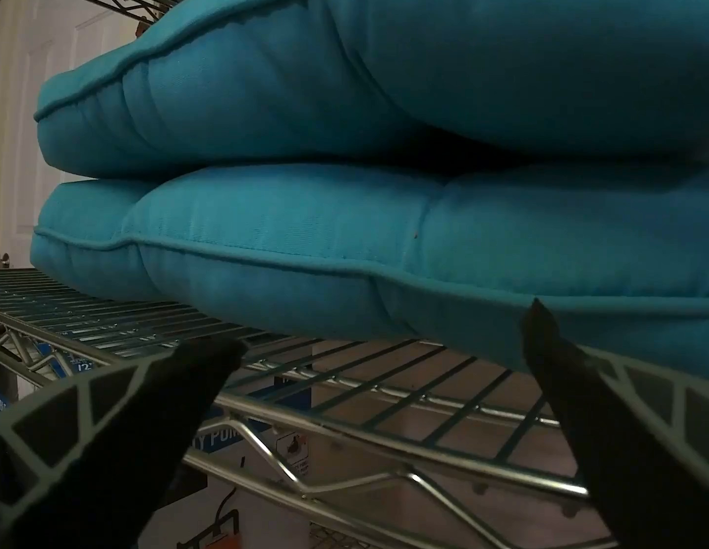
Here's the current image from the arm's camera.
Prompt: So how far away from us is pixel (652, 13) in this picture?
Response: About 9.5 cm.

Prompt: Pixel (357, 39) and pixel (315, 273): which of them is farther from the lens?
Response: Pixel (315, 273).

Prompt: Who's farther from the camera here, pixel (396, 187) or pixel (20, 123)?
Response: Pixel (20, 123).

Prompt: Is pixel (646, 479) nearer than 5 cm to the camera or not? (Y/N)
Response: N.

